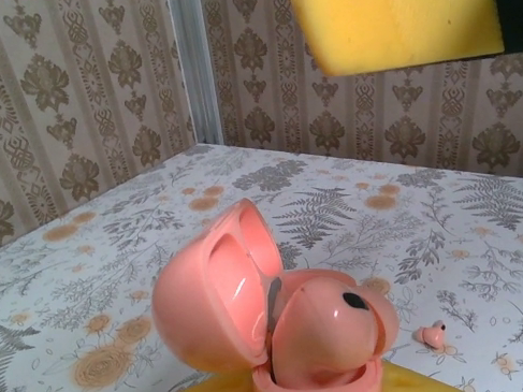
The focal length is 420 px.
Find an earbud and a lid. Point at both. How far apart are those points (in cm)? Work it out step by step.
Earbud: at (334, 327), depth ≈ 5.8 cm
Lid: at (211, 294), depth ≈ 6.0 cm
Difference across the image ≈ 1.8 cm
Depth difference = 6.0 - 5.8 = 0.2 cm
Straight-line distance = √(difference across the image² + depth difference²) = √(1.8² + 0.2²) = 1.8 cm
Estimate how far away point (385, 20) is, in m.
0.077
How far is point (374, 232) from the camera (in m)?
0.483
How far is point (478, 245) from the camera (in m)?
0.446
